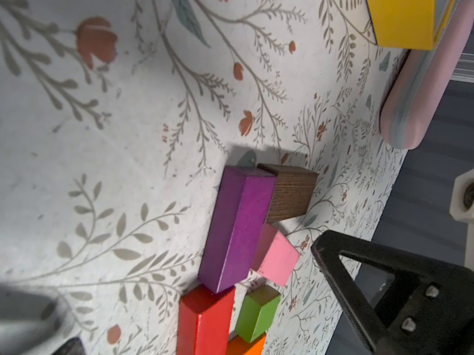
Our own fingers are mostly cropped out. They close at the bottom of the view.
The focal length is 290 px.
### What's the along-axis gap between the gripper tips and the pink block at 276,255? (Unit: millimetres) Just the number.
84

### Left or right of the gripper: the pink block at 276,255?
right

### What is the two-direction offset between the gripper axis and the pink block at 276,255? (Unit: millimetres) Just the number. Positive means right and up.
[28, -30]

